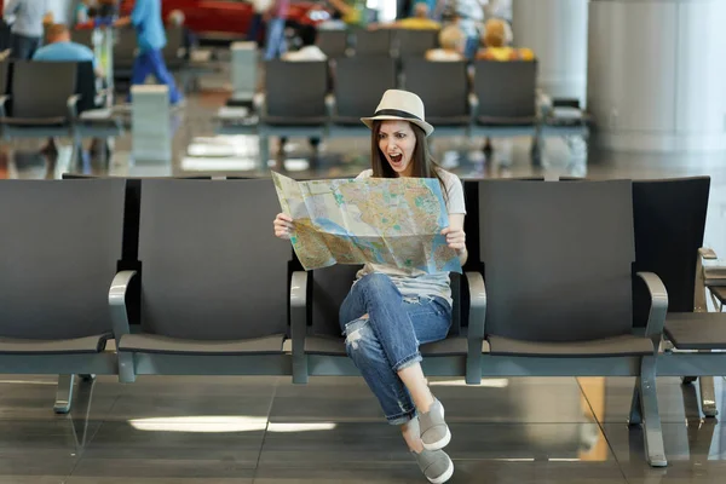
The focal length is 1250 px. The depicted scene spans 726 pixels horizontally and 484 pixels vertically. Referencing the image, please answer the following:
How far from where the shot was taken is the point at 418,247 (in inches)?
159

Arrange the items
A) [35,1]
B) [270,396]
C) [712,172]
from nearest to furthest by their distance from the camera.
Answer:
[270,396]
[712,172]
[35,1]

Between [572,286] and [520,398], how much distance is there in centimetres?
55

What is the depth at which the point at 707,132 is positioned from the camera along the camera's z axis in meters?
10.5

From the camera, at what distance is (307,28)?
48.1ft

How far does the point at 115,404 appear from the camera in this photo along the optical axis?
15.4 feet

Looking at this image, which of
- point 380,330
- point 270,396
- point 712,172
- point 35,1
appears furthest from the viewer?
point 35,1

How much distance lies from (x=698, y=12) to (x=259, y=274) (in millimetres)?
7036

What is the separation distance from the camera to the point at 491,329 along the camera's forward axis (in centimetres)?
443

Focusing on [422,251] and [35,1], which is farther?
[35,1]

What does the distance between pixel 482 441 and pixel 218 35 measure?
2104cm

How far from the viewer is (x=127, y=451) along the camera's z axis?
4.21 m

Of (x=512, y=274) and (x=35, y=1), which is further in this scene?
(x=35, y=1)

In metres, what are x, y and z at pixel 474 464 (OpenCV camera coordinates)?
(0.37, 0.73, 4.09)

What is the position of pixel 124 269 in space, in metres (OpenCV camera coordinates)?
(-0.89, 0.10, 4.63)

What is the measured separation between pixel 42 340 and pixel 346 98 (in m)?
6.40

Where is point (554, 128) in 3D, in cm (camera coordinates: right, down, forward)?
(159, -94, 1035)

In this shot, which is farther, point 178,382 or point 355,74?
point 355,74

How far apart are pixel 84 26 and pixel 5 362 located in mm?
14735

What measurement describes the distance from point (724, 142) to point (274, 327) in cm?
709

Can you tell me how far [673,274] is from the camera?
459 centimetres

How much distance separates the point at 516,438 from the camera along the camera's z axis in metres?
4.32

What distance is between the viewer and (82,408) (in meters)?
4.65
